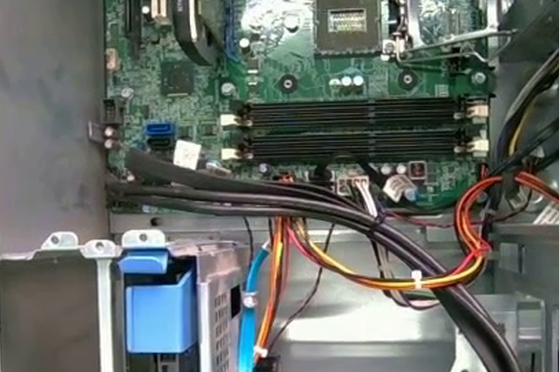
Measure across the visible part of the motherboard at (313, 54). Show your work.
Real size ≈ 23.5 cm
Edges: (107, 53), (485, 56)
Size in the image = √((485 - 107)² + (56 - 53)²) = 378 px
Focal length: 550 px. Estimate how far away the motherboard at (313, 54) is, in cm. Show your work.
Depth = focal length · real size / size in the image = 550 · 23.5 / 378 = 34.2 cm
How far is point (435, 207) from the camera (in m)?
0.33
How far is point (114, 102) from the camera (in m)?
0.34
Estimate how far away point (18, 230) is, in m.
0.27
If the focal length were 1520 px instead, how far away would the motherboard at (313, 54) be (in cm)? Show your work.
Depth = focal length · real size / size in the image = 1520 · 23.5 / 378 = 94.5 cm
